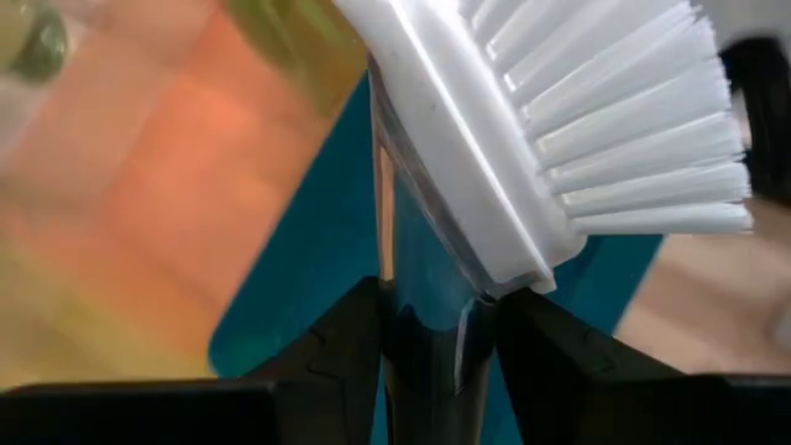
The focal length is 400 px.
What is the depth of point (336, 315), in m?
0.08
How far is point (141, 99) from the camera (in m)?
0.33
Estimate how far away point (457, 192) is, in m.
0.07
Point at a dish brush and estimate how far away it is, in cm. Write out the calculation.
Position in the image: (559, 94)
Edge pixels: (416, 153), (720, 60)
Apparent size = sqrt((720 - 416)^2 + (153 - 60)^2) = 318 px
Actual size: about 5.3 cm
Distance from the camera = focal length * actual size / apparent size = 400 * 5.3 / 318 = 6.7 cm
